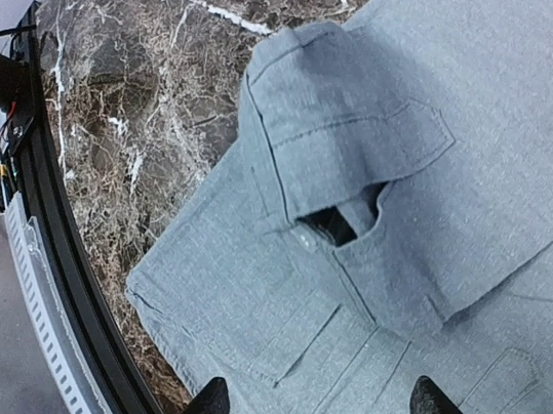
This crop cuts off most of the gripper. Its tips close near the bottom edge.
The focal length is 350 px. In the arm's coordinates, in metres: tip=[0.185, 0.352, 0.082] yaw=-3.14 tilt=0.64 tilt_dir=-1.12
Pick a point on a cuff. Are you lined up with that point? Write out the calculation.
Cuff: pixel (339, 145)
Where the gripper would land, going straight down: (363, 345)
Gap right in the picture: about 0.004 m
Gap up in the picture: about 0.075 m
Picture right, in the arm's axes = (cos(yaw), sin(yaw)) = (cos(-3.14), sin(-3.14)) = (-1.000, -0.002)
Picture up, in the arm's axes = (-sin(yaw), cos(yaw)) = (0.002, -1.000)
Move = gap right * picture right + gap up * picture up = 0.004 * (-1.000, -0.002) + 0.075 * (0.002, -1.000) = (-0.004, -0.075) m
Target = tip + move = (0.185, 0.352) + (-0.004, -0.075) = (0.181, 0.277) m
Distance to move = sqrt((-0.004)^2 + (-0.075)^2) = 0.075 m
Lined up (within 0.02 m)? 0.075 >= 0.02, so no
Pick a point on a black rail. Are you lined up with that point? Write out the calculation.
Black rail: pixel (88, 303)
Where the gripper would land, going straight down: (363, 345)
Gap right in the picture: about -0.212 m
Gap up in the picture: about 0.000 m
Picture right, in the arm's axes = (cos(yaw), sin(yaw)) = (cos(-3.14), sin(-3.14)) = (-1.000, -0.002)
Picture up, in the arm's axes = (-sin(yaw), cos(yaw)) = (0.002, -1.000)
Move = gap right * picture right + gap up * picture up = -0.212 * (-1.000, -0.002) + 0.000 * (0.002, -1.000) = (0.212, 0.000) m
Target = tip + move = (0.185, 0.352) + (0.212, 0.000) = (0.397, 0.352) m
Distance to move = sqrt(0.212^2 + 0.000^2) = 0.212 m
Lined up (within 0.02 m)? 0.212 >= 0.02, so no
